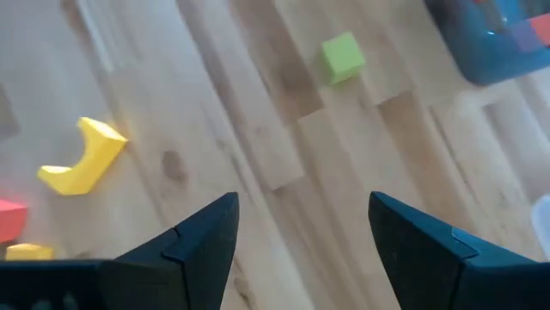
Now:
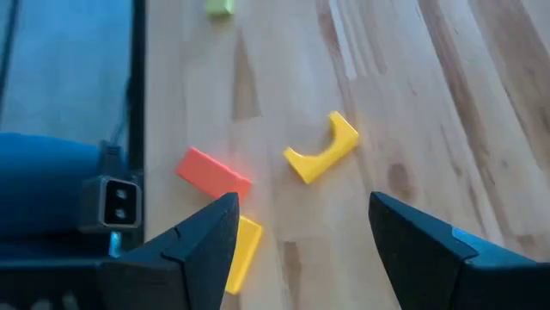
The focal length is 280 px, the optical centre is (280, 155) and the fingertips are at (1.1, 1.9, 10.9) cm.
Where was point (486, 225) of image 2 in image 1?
[249, 186]
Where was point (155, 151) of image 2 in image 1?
out of view
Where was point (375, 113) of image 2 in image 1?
[140, 104]
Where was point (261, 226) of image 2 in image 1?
[49, 245]
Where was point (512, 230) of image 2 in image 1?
[269, 185]
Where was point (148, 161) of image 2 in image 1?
out of view
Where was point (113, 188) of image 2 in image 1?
out of view
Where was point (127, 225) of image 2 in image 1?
out of view
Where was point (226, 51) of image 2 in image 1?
out of view
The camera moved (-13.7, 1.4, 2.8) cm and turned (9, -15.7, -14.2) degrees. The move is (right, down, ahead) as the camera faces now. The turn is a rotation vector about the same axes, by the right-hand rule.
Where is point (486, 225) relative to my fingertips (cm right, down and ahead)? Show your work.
Match in image 1: (249, 186)
Lens distortion: small
With the camera's turn undone = (249, 186) rotated by (-9, 15.7, 14.2) degrees = (313, 232)
Shift in x = 313 - 486 = -173 px
Pixels from centre = 313 - 280 = 33 px
Depth = (focal length × move right - pixels from centre × move ahead) / shift = (280 × (-13.7) - 33 × 2.8) / (-173) = (-3836 - 92.4) / (-173) = -3928.4 / (-173) = 22.7 cm
Right of the camera ≈ 17.0 cm
Down from the camera ≈ 5.7 cm
From the fingertips = (right, down, depth) - fingertips = (17.0, 5.7, 22.7) - (1.1, 1.9, 10.9) = (15.9, 3.8, 11.8) cm
Is that point where the fingertips would close? no
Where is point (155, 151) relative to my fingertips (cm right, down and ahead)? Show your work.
Match in image 1: out of view, so can't triangulate
Estimated depth ≈ 29.9 cm
Right of the camera = (x - centre x) × depth / focal length = (155 - 280) × 29.9 / 280 = -13.3 cm
Down from the camera = (y - centre y) × depth / focal length = (151 - 155) × 29.9 / 280 = -0.4 cm
From the fingertips = (right, down, depth) - fingertips = (-13.3, -0.4, 29.9) - (1.1, 1.9, 10.9) = (-14.4, -2.3, 19.0) cm
Is that point where the fingertips would close? no
